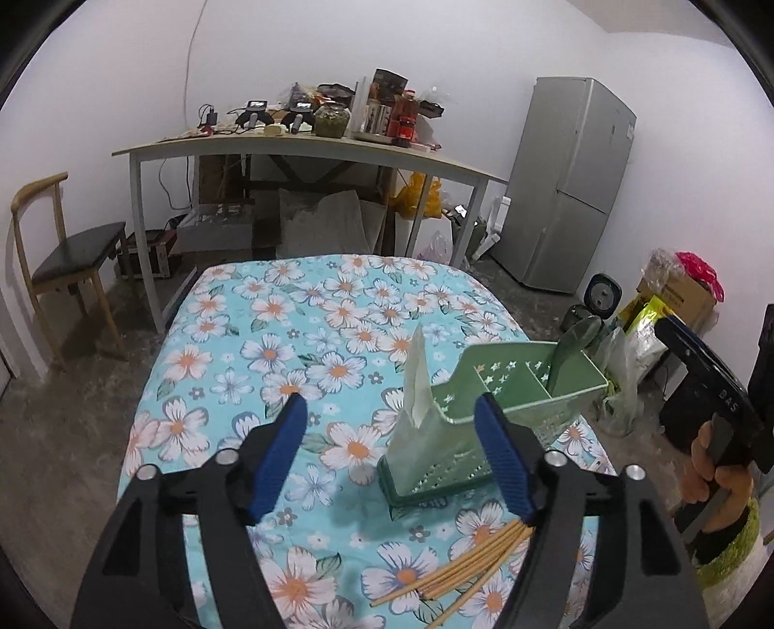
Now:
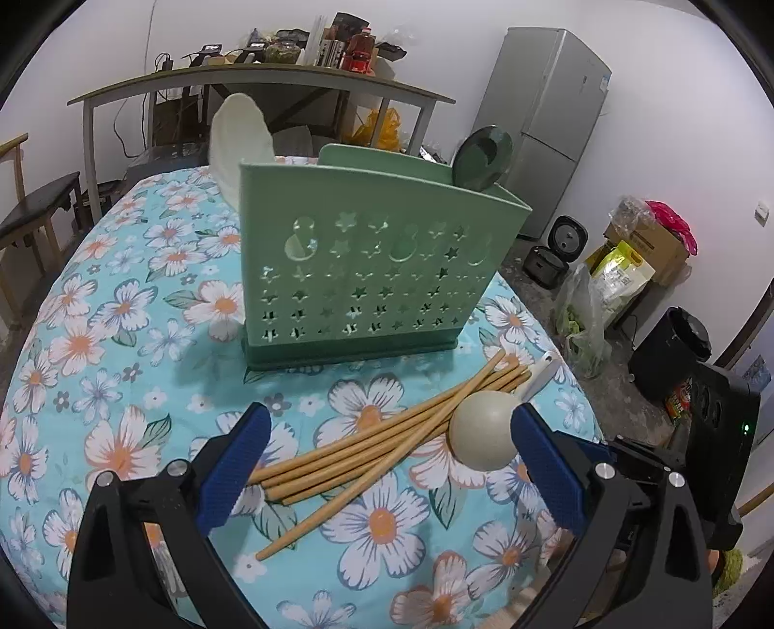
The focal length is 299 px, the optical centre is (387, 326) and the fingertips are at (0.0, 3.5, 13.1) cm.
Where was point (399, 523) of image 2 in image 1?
[503, 599]
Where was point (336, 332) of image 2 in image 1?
[463, 478]
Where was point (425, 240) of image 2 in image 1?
[540, 426]
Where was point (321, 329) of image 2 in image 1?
[453, 480]
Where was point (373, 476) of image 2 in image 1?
[490, 573]
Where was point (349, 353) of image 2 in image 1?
[464, 486]
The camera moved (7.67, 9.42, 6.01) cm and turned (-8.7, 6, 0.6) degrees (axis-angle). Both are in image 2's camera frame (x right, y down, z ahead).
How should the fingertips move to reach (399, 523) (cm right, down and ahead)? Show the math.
Match in image 1: (503, 599)
Lens distortion: too large to triangulate
Depth by eye ≈ 14.1 cm
Right of the camera ≈ 0.7 cm
Down from the camera ≈ 11.1 cm
Offset = (right, down, depth) − fingertips = (0.7, 11.1, 14.1) − (0.0, 3.5, 13.1) = (0.7, 7.6, 1.0) cm
Between the fingers? no
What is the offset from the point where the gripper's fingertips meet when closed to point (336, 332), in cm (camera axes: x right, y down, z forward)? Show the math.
Match in image 1: (463, 478)
Lens distortion: too large to triangulate
Depth by eye ≈ 19.7 cm
Right of the camera = (x − centre x) × depth / focal length = (336 − 387) × 19.7 / 299 = -3.4 cm
Down from the camera = (y − centre y) × depth / focal length = (332 − 326) × 19.7 / 299 = 0.4 cm
Offset = (right, down, depth) − fingertips = (-3.4, 0.4, 19.7) − (0.0, 3.5, 13.1) = (-3.4, -3.1, 6.6) cm
Between the fingers? no
